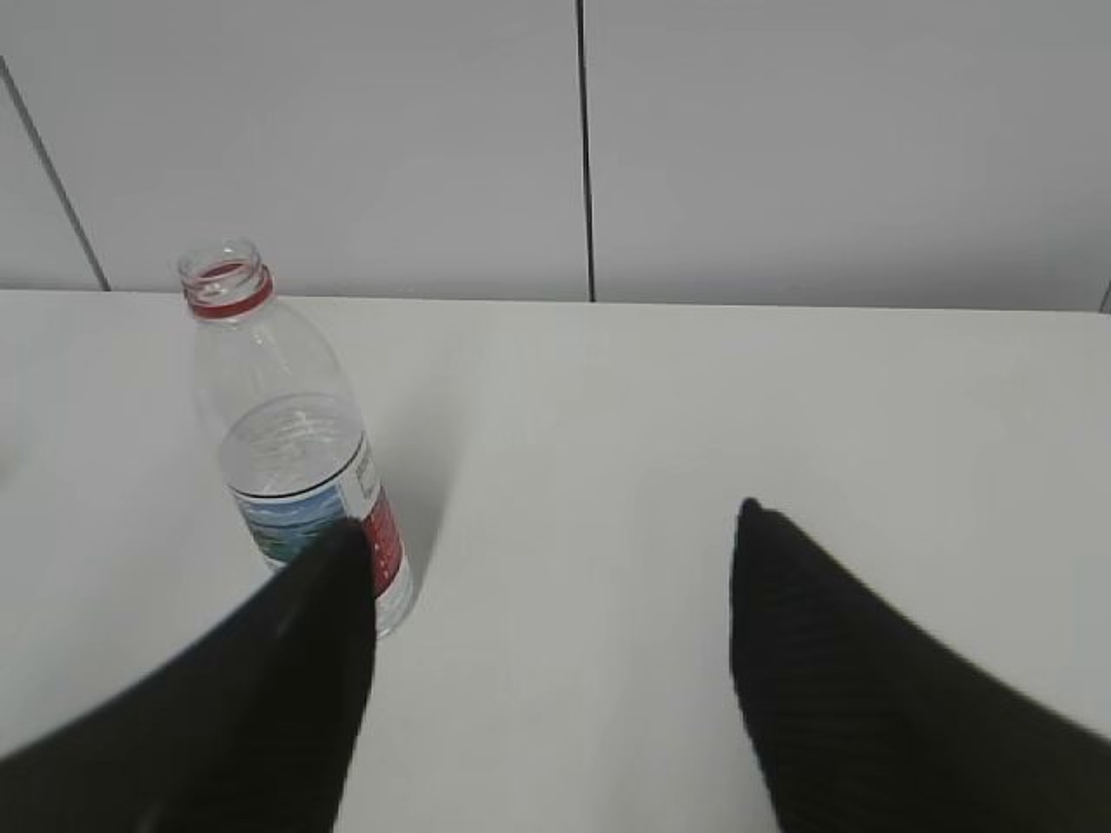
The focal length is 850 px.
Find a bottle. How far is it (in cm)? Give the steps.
Location: (292, 445)
Opposite edges: (221, 465), (361, 418)
Size in the image = √((361 - 221)² + (465 - 418)²) = 148 px
Physical size ≈ 6.0 cm
Depth = focal length × physical size / size in the image = 850 × 6.0 / 148 = 34.5 cm
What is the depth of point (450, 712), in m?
0.41
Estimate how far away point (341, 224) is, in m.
0.64
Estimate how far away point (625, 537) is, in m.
0.48
